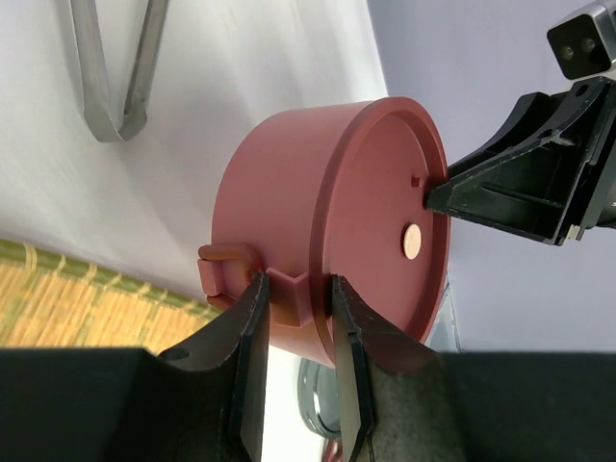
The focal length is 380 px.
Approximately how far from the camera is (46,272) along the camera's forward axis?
17.2 centimetres

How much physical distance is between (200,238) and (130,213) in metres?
0.05

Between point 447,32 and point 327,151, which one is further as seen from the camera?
point 447,32

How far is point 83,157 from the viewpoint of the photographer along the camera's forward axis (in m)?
0.19

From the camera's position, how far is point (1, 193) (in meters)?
0.17

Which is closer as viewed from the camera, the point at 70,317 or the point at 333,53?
the point at 70,317

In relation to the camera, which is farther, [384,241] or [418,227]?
[418,227]

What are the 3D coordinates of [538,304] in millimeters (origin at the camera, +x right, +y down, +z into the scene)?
(417, 127, 676)

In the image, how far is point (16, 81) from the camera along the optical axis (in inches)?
6.60

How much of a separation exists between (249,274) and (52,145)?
0.398 ft

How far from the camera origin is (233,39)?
269 millimetres

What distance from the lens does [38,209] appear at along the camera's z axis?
17.7 cm

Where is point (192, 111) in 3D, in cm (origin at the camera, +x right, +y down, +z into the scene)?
(-7.6, -8.1, 24.5)

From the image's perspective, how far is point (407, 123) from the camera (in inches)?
7.93

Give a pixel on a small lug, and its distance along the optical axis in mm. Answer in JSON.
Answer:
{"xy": [288, 295], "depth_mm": 133}

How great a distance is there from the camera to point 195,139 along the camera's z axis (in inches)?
9.74

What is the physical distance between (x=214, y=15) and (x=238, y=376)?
26.4cm
